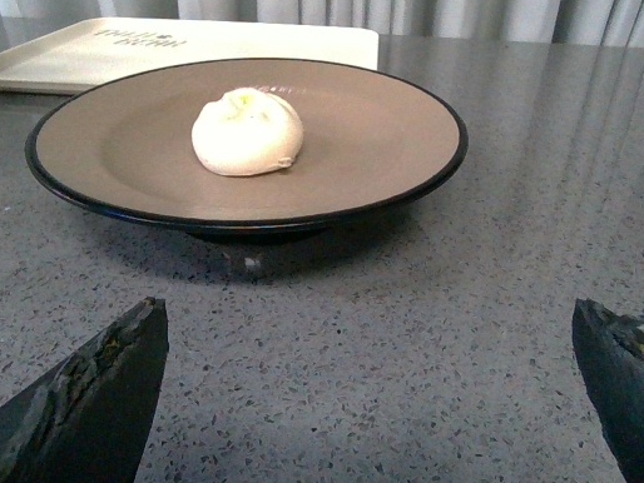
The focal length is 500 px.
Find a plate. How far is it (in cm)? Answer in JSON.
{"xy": [113, 152], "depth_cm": 26.1}
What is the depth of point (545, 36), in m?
0.660
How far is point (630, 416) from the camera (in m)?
0.083
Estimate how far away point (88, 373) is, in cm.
7.3
